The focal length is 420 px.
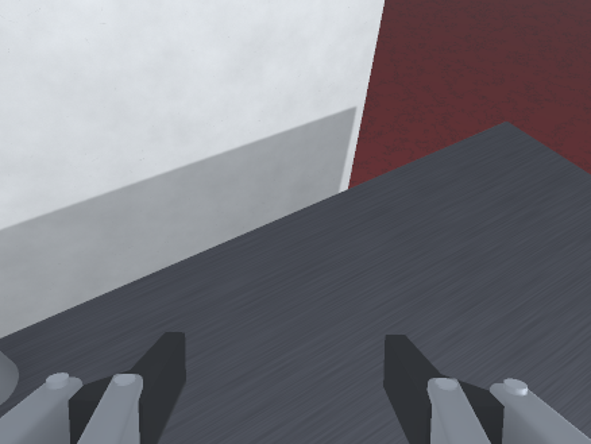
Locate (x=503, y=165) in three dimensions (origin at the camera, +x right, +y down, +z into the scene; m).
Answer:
(0.185, -0.051, 0.377)

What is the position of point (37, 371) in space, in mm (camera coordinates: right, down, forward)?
(-151, 87, 238)

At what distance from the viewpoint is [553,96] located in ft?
7.144

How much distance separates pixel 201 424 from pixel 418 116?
1997mm

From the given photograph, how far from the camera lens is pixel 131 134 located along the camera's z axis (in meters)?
0.446

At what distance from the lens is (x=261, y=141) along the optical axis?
1.833 feet

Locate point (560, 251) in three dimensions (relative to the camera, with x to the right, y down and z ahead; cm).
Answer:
(19.5, 2.2, 31.6)

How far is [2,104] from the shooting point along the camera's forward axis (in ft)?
1.168

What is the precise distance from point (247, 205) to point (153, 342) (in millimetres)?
395

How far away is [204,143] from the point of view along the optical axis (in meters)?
0.509

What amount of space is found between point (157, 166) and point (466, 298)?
0.369 m

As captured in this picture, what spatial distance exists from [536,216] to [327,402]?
22.7 centimetres

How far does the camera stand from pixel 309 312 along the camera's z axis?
272mm

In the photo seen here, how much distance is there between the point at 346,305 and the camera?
0.909 ft

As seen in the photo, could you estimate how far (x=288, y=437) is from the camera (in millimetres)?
223

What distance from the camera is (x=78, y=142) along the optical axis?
0.419 meters

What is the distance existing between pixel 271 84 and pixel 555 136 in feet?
6.243

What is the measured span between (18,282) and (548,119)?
2.261 m
